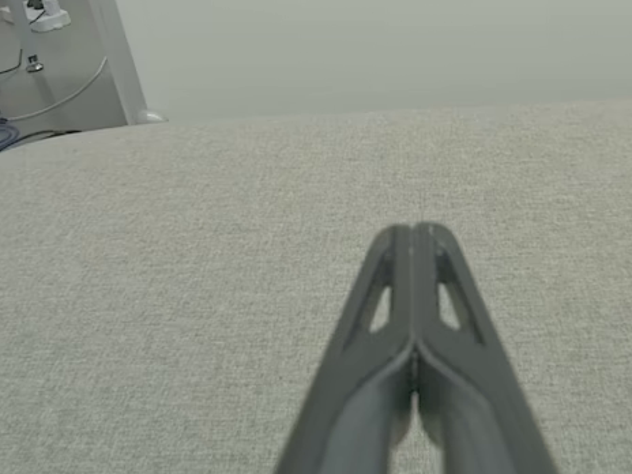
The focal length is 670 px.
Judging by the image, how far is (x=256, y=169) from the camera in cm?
41.6

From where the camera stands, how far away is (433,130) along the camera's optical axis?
434 millimetres

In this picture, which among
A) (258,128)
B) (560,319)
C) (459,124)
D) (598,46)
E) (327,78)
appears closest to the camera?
(560,319)

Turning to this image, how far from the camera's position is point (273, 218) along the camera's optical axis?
14.46 inches

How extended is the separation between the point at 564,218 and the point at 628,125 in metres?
0.126

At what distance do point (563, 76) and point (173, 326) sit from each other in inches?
21.09

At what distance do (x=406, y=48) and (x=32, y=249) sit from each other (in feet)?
1.460

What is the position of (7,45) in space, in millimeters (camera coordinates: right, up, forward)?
(-825, 519, 1838)

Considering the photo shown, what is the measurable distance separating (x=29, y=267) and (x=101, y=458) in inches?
5.72

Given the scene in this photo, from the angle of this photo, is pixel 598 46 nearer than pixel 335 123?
No

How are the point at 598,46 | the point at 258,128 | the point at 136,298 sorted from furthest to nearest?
the point at 598,46, the point at 258,128, the point at 136,298

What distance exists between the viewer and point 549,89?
689mm

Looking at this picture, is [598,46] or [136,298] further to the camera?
[598,46]

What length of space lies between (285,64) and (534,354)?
1.739ft

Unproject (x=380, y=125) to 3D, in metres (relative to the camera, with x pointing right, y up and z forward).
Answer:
(0.046, 0.078, 0.454)

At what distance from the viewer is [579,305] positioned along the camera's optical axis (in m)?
0.281

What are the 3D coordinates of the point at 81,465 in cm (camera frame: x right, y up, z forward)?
(-8.8, -8.6, 26.6)

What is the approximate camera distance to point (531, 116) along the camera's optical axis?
0.438 meters

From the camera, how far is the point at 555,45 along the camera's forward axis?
65.8cm

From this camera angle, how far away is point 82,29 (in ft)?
6.102

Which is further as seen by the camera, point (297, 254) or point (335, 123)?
point (335, 123)

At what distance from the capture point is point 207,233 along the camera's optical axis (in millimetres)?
365

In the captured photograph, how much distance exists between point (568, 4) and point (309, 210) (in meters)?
0.425
